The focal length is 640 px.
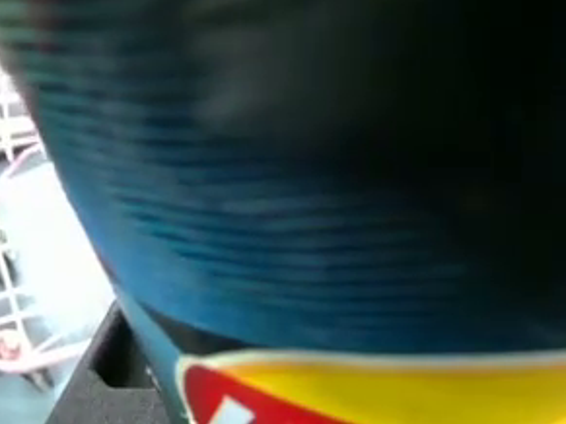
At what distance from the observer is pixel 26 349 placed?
2.887 feet

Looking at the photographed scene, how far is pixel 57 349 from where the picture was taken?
2.921 ft

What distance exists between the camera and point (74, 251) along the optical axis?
3.222 ft

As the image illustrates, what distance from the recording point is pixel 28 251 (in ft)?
3.182
